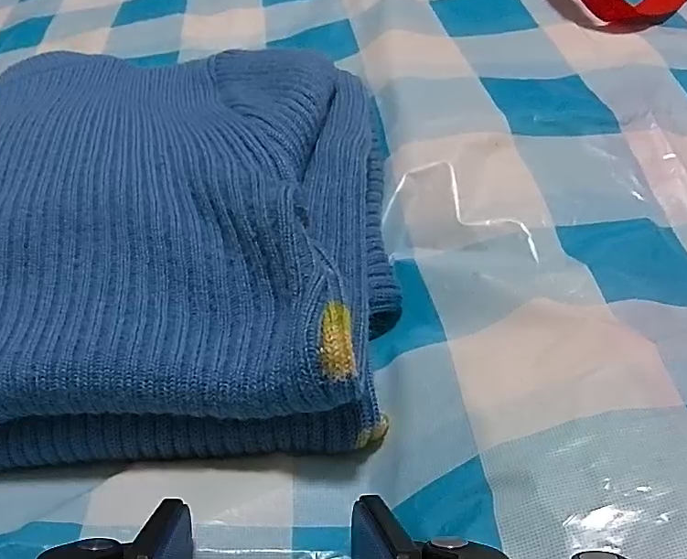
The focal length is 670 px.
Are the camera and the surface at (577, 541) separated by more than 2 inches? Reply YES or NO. YES
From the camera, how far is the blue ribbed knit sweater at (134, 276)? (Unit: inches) 8.0 inches
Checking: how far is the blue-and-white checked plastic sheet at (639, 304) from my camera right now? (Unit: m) 0.203 metres
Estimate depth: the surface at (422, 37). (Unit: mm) 371 millimetres
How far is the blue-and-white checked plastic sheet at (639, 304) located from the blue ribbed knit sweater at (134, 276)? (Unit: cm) 15.8 centimetres
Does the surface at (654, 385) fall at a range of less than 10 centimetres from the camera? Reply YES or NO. NO
